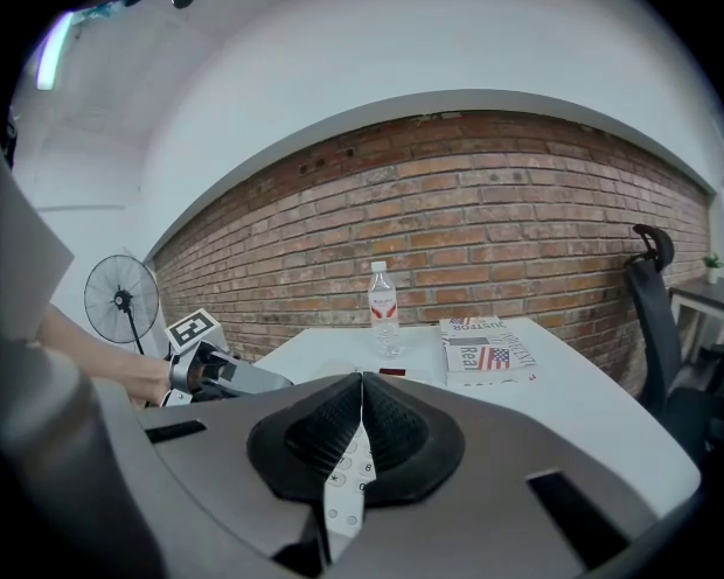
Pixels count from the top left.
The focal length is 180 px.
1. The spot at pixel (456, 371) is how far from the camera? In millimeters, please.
266 millimeters, roughly.
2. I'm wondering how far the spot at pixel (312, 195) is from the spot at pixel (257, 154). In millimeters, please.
About 260 millimeters, straight-line.
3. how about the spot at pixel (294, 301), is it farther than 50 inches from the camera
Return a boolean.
false
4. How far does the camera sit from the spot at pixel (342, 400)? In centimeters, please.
Around 8.6 centimeters.
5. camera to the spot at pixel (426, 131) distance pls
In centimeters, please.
The camera is 44.3 centimeters from the spot at pixel (426, 131).
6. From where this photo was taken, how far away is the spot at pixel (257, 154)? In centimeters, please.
That's 48.9 centimeters.
